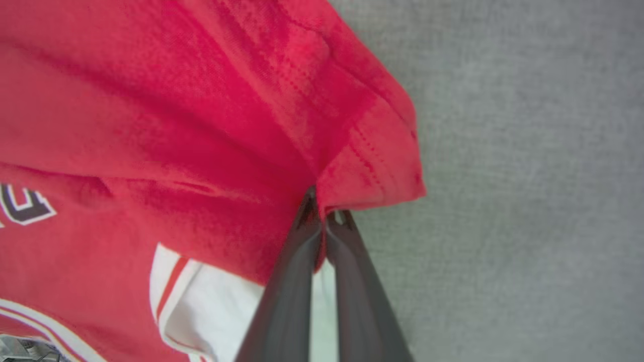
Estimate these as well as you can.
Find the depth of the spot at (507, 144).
Its depth is about 4.1 inches.
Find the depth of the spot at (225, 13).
Its depth is about 3.5 inches.
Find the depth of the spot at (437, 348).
Its depth is about 5.8 inches.
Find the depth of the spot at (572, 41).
Its depth is about 3.6 inches.
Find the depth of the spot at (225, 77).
Its depth is about 3.8 inches.
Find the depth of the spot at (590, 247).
Its depth is about 4.8 inches.
